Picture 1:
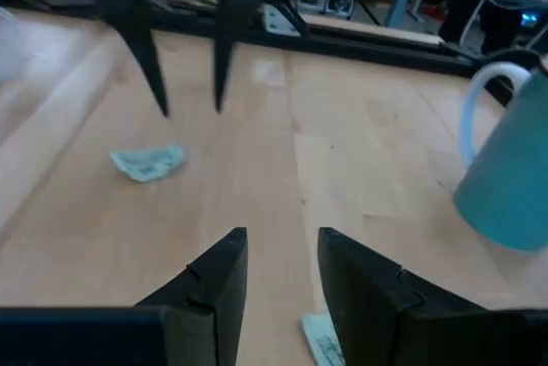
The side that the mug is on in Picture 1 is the right.
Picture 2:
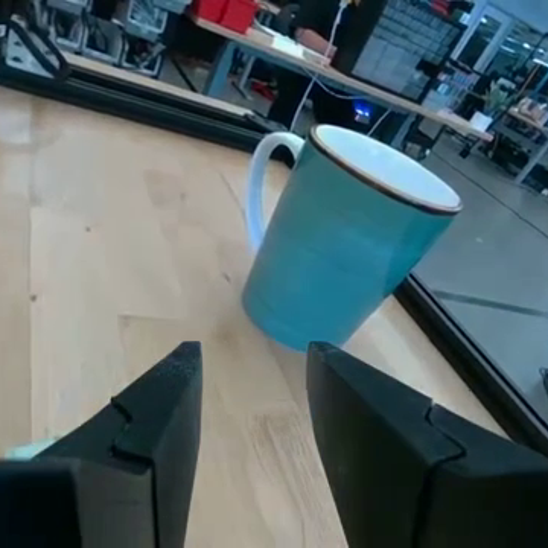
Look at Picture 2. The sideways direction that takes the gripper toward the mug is right.
